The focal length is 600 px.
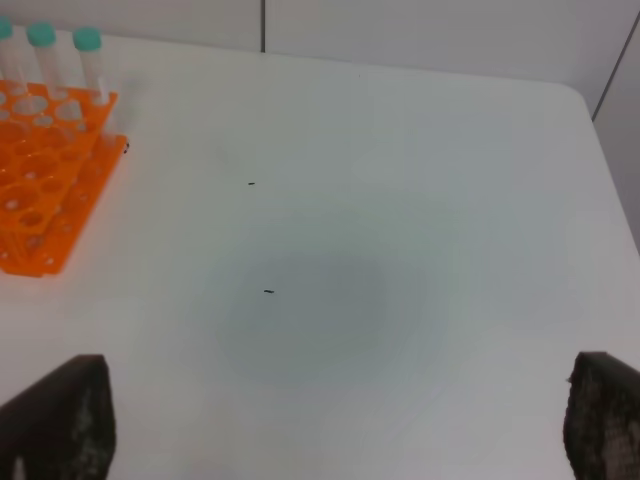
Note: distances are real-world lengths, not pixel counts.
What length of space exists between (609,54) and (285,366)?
1.636 feet

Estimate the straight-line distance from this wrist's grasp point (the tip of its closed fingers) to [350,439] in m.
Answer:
0.29

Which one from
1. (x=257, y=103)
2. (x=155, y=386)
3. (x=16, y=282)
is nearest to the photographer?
(x=155, y=386)

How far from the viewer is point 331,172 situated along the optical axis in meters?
0.57

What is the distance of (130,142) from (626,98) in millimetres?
544

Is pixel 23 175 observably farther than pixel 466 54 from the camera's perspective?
No

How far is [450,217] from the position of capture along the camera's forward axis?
1.740ft

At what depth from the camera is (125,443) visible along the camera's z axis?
15.10 inches

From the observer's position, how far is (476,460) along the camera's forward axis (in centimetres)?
38.3

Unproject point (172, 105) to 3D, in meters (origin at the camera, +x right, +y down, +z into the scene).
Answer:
(-0.151, -0.144, 0.631)

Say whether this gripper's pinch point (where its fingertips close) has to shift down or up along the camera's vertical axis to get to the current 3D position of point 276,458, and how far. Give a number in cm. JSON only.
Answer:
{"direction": "down", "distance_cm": 10.4}

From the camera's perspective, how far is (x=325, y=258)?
49.4 centimetres

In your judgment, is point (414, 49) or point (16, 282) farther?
point (414, 49)

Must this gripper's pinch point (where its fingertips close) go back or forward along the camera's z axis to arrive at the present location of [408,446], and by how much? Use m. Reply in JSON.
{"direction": "forward", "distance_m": 0.268}

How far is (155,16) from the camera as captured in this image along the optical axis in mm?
693

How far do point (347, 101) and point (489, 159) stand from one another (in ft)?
0.54

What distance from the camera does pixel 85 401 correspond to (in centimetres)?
10.5

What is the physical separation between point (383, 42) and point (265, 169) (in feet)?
0.74

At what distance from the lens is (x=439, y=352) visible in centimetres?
43.6

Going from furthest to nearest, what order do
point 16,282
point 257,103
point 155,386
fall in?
1. point 257,103
2. point 16,282
3. point 155,386

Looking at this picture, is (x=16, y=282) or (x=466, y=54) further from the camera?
(x=466, y=54)

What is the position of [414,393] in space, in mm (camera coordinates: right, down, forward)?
(66, 102, 413)

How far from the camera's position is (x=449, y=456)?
15.13 inches

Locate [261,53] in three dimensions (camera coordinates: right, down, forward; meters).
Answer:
(-0.065, -0.222, 0.705)

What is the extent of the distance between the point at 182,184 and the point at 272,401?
0.23m

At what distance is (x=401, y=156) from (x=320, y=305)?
0.20 m

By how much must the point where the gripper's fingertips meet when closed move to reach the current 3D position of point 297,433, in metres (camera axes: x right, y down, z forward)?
(-0.018, 0.092, 0.272)
